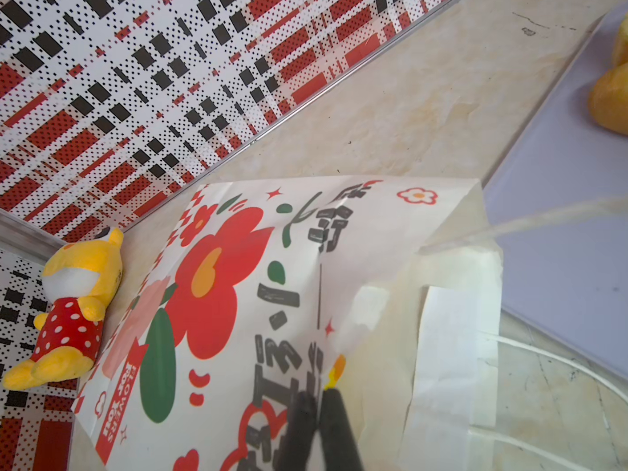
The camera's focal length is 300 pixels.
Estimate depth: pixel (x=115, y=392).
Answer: Roughly 17.6 cm
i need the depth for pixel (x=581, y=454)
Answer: Roughly 18.9 cm
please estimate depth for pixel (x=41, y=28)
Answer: Roughly 36.9 cm
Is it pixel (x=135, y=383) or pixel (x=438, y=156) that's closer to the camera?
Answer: Pixel (x=135, y=383)
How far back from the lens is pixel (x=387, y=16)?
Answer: Roughly 52.9 cm
